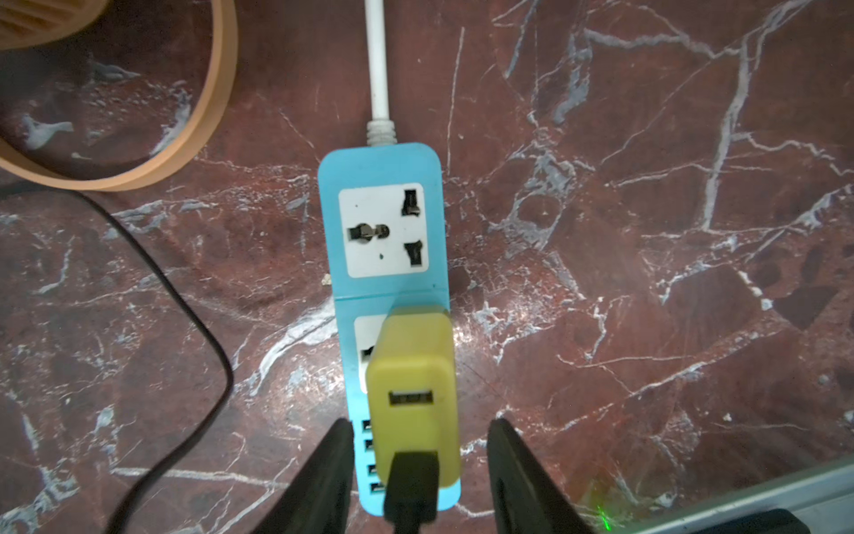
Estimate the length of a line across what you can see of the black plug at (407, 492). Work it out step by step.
Physical span: about 1.3 cm
Edge pixels: (386, 491), (438, 494)
Apparent span = sqrt((438 - 386)^2 + (494 - 491)^2) = 52 px
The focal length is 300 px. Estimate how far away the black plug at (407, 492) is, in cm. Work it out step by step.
Distance from the camera = focal length * physical span / apparent span = 300 * 1.3 / 52 = 7.5 cm
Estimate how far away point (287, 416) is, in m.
0.169
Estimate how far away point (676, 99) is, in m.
0.145
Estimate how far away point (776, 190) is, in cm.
15.2
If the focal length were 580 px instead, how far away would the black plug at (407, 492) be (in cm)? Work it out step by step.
Distance from the camera = focal length * physical span / apparent span = 580 * 1.3 / 52 = 14.5 cm
